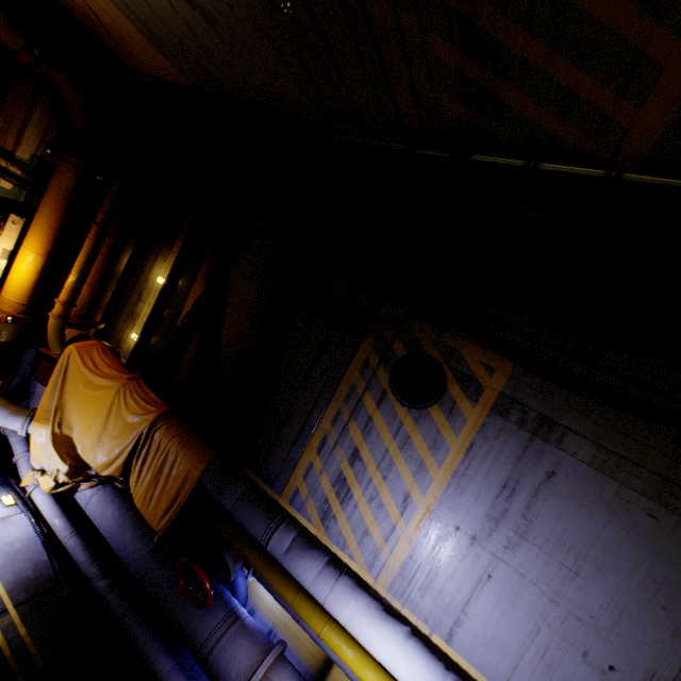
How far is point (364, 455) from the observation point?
17.1 feet

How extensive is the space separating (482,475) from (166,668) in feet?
15.1

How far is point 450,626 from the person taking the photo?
14.6 ft

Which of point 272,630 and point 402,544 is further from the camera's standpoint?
point 272,630

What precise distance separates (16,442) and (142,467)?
2.63m

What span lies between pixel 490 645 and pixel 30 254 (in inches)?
359

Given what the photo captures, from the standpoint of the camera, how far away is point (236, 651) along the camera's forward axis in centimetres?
434

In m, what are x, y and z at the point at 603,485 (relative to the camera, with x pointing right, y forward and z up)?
(3.12, 4.03, -1.72)

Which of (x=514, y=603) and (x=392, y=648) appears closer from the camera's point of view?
(x=392, y=648)

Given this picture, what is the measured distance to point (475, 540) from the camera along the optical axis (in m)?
4.48

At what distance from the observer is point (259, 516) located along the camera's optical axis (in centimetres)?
442

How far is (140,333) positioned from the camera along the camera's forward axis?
23.4 ft

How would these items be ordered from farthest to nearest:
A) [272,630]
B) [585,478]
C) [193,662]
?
[272,630]
[193,662]
[585,478]

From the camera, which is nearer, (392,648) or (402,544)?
(392,648)

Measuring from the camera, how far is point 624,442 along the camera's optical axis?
4012mm

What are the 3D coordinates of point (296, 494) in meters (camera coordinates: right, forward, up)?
(-0.72, 5.56, -2.51)

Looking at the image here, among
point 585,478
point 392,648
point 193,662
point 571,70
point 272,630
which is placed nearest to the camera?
point 571,70

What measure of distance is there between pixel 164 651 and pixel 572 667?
16.2ft

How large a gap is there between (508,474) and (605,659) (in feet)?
6.88

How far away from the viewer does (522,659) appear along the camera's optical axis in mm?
4113

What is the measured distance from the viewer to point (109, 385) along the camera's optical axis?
5750mm

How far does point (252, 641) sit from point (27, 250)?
710 cm

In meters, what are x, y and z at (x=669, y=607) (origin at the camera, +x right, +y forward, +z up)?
(3.56, 3.68, -2.88)
